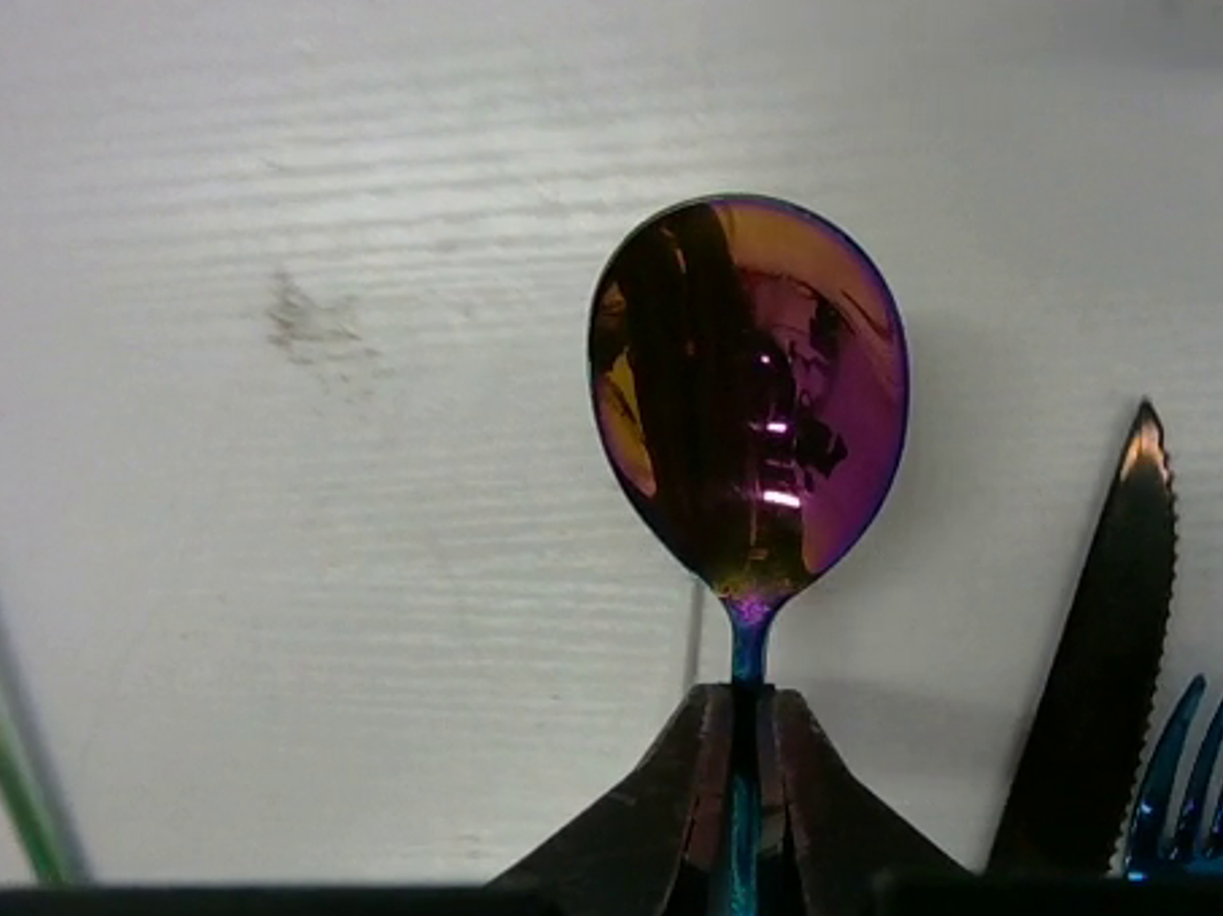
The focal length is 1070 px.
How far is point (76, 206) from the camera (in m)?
0.17
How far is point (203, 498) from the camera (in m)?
0.17
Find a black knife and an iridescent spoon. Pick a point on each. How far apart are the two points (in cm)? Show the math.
Black knife: pixel (1097, 649), depth ≈ 16.4 cm
Iridescent spoon: pixel (749, 406), depth ≈ 12.5 cm
Offset across the image ≈ 6.3 cm
Depth offset = 16.4 - 12.5 = 3.9 cm
Total distance = sqrt(offset across the image^2 + depth offset^2) = sqrt(6.3^2 + 3.9^2) = 7.4 cm
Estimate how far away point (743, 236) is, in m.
0.12
